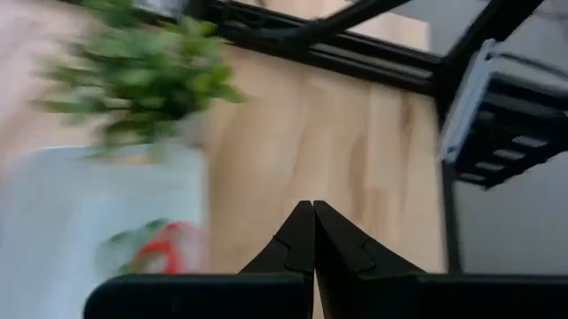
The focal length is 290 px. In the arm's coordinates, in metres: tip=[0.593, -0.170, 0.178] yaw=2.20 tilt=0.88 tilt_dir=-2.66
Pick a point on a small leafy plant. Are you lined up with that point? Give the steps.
Small leafy plant: at (152, 80)
Spot straight below the gripper: (263, 280)
Error right in the image ≈ -0.099 m
Error up in the image ≈ 0.118 m
Image right, in the arm's axes = (cos(yaw), sin(yaw)) = (cos(2.20), sin(2.20)) = (-0.589, 0.808)
Image up, in the arm's axes = (-sin(yaw), cos(yaw)) = (-0.808, -0.589)
Move = error right × image right + error up × image up = -0.099 × (-0.589, 0.808) + 0.118 × (-0.808, -0.589) = (-0.037, -0.149) m
Goal = tip + move = (0.593, -0.170) + (-0.037, -0.149) = (0.556, -0.319) m
Length of the move = √((-0.037)² + (-0.149)²) = 0.154 m
Lined up (within 0.02 m)? 0.154 ≥ 0.02, so no
